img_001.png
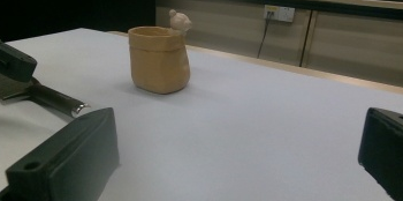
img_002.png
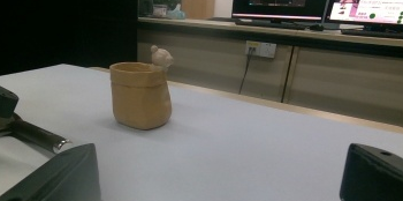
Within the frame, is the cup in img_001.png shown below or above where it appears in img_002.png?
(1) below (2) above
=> (2)
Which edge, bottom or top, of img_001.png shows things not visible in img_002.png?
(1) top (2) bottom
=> (2)
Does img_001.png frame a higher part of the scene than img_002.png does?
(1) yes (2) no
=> (2)
